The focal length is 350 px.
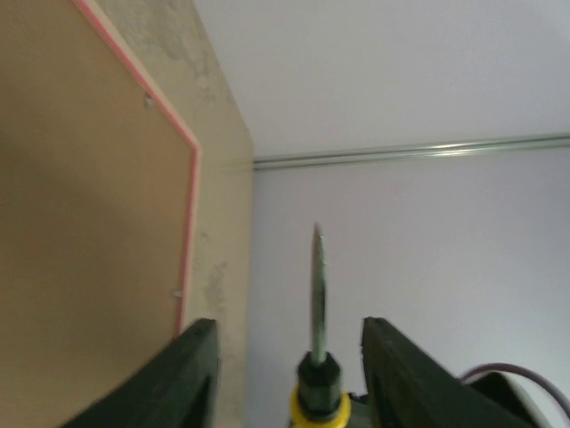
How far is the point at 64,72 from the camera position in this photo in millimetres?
250

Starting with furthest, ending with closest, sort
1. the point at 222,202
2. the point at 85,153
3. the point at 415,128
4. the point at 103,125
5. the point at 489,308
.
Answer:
the point at 415,128 > the point at 489,308 > the point at 222,202 > the point at 103,125 > the point at 85,153

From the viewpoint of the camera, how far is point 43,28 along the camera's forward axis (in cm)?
23.4

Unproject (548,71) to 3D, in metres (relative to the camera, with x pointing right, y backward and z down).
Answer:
(0.488, -0.642, -0.267)

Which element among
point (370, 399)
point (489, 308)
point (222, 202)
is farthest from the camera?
point (489, 308)

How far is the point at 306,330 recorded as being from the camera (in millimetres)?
762

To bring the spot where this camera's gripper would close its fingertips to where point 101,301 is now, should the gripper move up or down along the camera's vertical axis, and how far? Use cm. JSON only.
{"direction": "down", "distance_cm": 3.6}

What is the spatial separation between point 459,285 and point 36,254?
0.769 metres

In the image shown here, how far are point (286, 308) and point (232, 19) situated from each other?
581mm

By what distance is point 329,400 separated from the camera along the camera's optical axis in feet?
0.346

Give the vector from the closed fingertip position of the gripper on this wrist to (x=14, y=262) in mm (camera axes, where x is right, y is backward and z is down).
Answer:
(-161, -107, -6)

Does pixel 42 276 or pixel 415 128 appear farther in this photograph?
pixel 415 128

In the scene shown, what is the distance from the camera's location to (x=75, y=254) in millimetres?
251

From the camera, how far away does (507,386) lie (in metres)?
0.170

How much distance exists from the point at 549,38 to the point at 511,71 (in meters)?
0.074

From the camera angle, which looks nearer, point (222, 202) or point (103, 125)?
point (103, 125)

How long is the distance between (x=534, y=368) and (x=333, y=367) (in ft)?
2.583

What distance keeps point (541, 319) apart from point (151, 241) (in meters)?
0.772

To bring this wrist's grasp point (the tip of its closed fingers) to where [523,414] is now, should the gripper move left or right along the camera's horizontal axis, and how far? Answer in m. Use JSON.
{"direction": "right", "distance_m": 0.108}

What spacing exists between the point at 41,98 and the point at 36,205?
0.072 m

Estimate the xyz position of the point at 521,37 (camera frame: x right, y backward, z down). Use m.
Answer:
(0.394, -0.577, -0.297)

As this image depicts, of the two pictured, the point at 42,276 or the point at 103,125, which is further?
the point at 103,125

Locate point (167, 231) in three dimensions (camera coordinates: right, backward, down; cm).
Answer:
(-13.4, -39.2, 1.8)

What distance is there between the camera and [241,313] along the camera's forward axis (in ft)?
2.280

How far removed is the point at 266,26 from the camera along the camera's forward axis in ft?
1.876

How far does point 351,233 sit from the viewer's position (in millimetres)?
836

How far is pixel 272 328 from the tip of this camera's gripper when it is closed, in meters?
0.712
